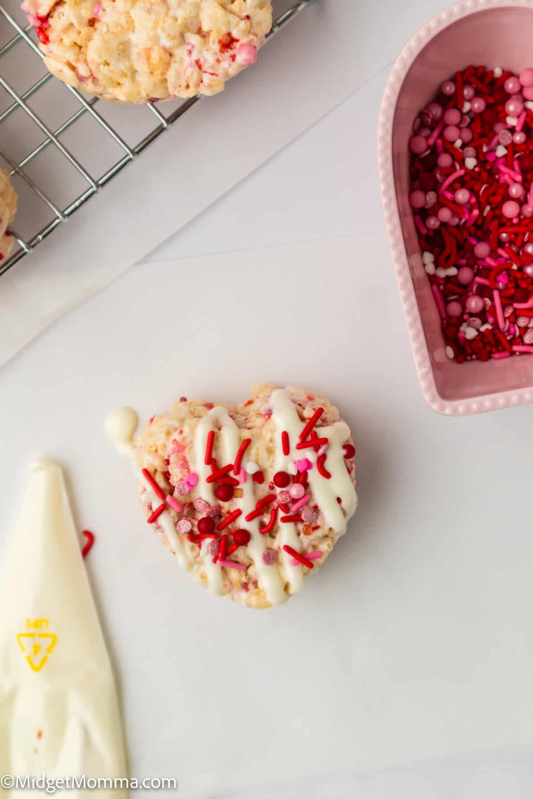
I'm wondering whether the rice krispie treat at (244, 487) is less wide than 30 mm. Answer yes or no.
No.
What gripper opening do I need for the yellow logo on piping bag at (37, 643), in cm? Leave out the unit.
1.2
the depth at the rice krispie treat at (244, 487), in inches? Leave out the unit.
11.0
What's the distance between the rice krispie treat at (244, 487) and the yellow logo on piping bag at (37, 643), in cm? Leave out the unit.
9.3
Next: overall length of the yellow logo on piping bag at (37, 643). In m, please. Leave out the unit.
0.017
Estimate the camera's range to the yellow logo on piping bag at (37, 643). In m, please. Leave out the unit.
0.306
